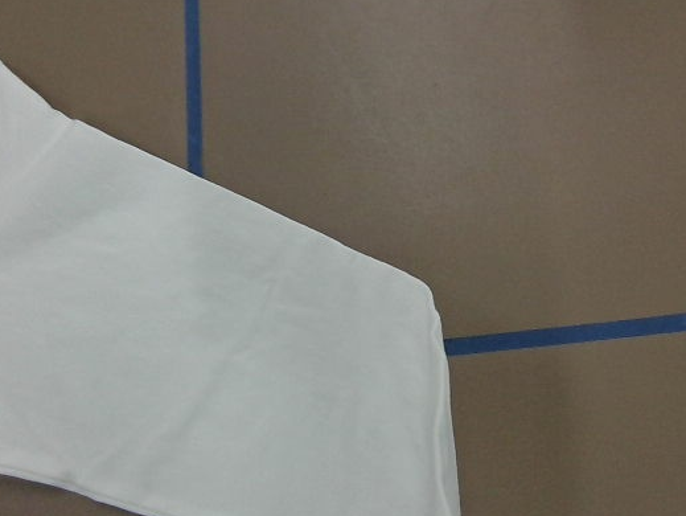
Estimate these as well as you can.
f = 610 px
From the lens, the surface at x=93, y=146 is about 39.5 cm away.
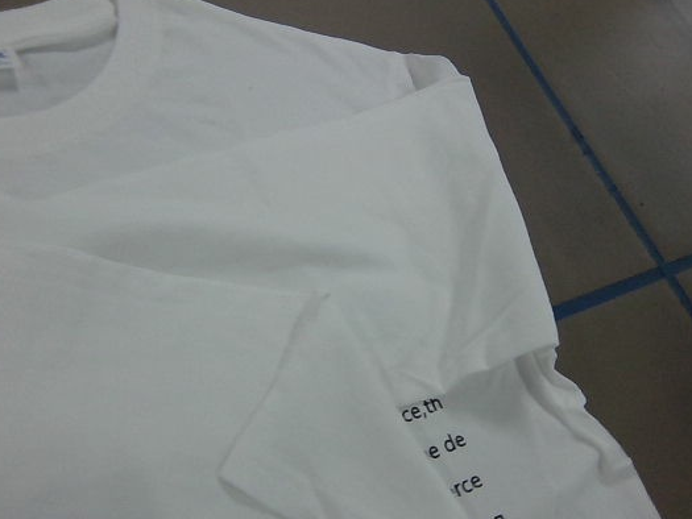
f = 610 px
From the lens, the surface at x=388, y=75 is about 45.4 cm away.
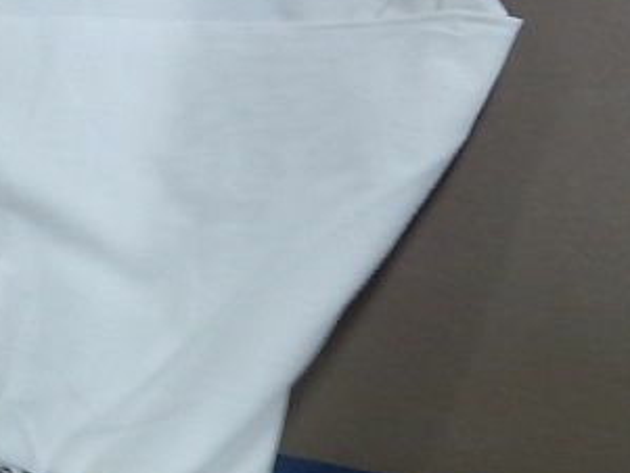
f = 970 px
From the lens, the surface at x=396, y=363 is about 35.6 cm away.
